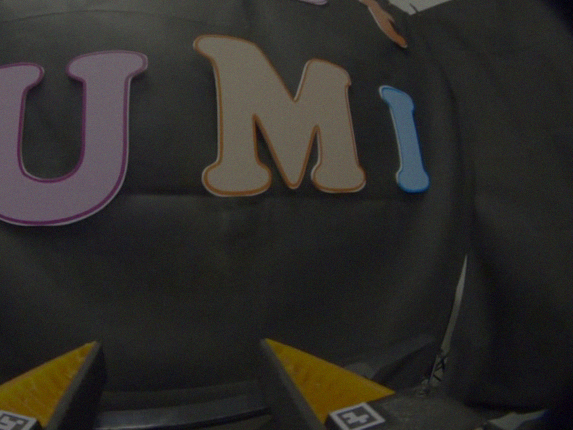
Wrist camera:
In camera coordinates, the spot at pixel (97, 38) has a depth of 344 millimetres.
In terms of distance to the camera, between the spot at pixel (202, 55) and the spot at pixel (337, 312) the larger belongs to the spot at pixel (337, 312).
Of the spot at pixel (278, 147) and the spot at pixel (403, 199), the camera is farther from the spot at pixel (403, 199).
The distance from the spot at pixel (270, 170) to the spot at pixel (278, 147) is 45 millimetres.
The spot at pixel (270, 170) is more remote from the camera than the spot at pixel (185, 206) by 65 millimetres.
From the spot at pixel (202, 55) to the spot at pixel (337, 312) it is 547 millimetres.
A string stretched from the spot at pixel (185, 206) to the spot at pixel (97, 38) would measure 347 millimetres.
